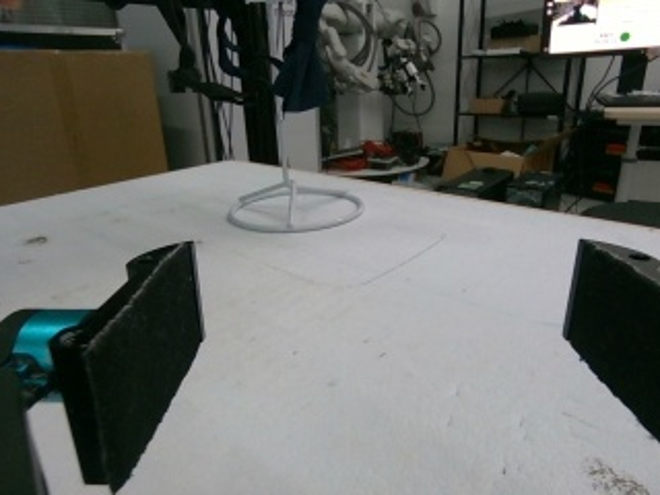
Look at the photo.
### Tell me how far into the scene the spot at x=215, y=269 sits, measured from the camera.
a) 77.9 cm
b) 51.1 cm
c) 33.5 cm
c)

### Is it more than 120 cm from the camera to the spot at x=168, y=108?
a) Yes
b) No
a)

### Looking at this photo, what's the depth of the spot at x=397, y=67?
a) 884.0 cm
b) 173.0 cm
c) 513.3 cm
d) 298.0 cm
d)

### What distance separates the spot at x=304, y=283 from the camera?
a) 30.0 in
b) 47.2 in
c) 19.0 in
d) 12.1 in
d)

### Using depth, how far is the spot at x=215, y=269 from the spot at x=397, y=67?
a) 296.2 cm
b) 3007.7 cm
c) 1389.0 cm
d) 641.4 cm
a)

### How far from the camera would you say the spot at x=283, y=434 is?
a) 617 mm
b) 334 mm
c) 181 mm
c)

